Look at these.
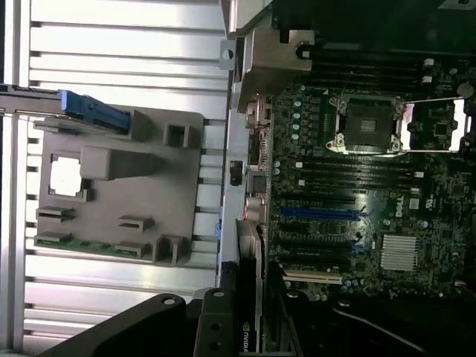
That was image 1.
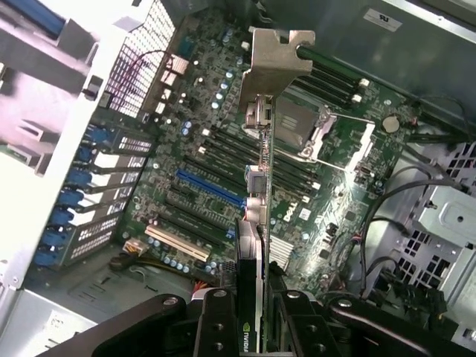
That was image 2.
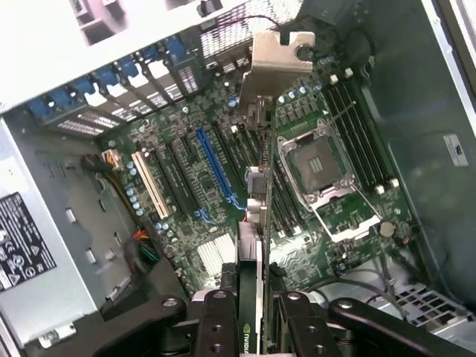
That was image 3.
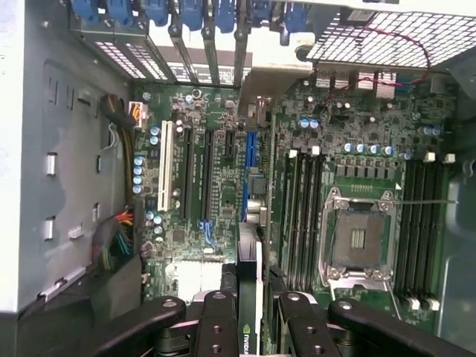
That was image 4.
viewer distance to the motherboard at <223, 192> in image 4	29.5 cm
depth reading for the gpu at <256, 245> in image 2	13.9 cm
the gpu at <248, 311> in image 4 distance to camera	12.4 cm
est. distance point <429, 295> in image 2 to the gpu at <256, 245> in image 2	24.7 cm
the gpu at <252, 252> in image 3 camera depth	13.8 cm
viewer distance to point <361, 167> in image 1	37.2 cm
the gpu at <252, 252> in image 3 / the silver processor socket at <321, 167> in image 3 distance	25.9 cm
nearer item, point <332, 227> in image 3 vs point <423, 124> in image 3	point <423, 124> in image 3
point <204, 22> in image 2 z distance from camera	36.4 cm
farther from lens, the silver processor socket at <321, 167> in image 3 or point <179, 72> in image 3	the silver processor socket at <321, 167> in image 3
